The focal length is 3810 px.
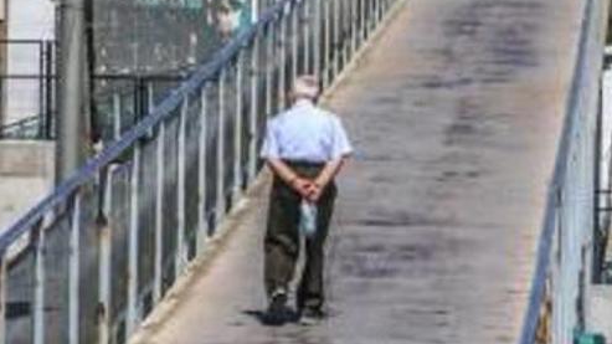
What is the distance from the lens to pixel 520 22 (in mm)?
42157

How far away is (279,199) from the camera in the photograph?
24.7 meters

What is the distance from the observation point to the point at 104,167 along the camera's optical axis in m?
22.5

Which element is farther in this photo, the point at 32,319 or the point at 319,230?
the point at 319,230

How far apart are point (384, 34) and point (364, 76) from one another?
3.86m

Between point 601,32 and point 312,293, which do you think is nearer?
point 312,293

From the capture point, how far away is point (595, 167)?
129 ft

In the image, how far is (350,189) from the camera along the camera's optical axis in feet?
95.3

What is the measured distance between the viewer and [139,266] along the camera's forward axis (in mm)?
23906

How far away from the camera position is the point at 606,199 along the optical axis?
70002mm

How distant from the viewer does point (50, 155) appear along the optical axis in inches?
1920

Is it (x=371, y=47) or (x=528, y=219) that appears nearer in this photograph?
(x=528, y=219)

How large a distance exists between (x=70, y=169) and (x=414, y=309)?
4.63 meters

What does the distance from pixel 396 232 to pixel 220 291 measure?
7.82 feet

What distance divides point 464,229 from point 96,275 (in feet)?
19.7

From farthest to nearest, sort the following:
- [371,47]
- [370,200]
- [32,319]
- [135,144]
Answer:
[371,47]
[370,200]
[135,144]
[32,319]

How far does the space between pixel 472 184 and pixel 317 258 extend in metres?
5.76

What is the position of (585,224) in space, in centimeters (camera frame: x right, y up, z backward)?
(211, -39, -2873)

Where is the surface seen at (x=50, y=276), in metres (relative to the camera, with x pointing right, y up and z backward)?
(-1.39, -0.57, -20.70)

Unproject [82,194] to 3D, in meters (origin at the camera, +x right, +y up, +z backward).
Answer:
(-1.27, -0.13, -21.74)

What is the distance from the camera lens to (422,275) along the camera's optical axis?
25.6 meters

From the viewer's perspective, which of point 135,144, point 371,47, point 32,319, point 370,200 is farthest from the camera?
point 371,47

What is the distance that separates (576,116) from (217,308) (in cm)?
397
